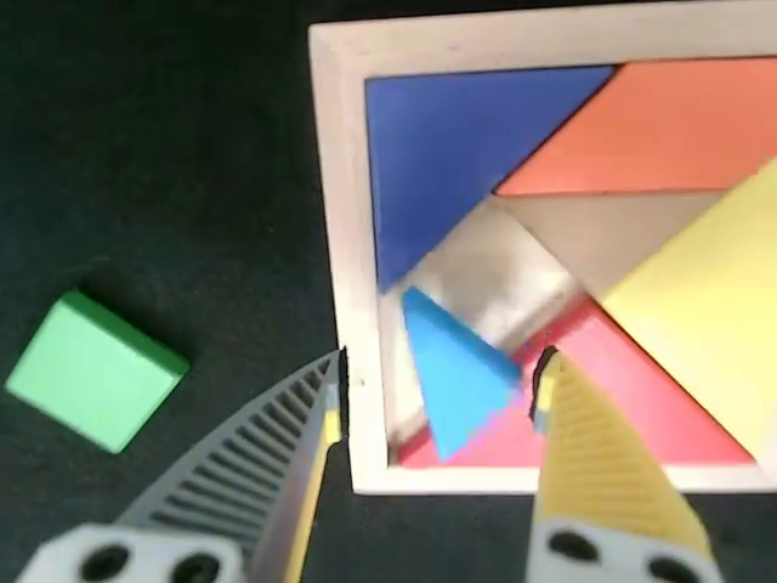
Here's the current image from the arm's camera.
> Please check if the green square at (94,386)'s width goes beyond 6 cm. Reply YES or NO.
NO
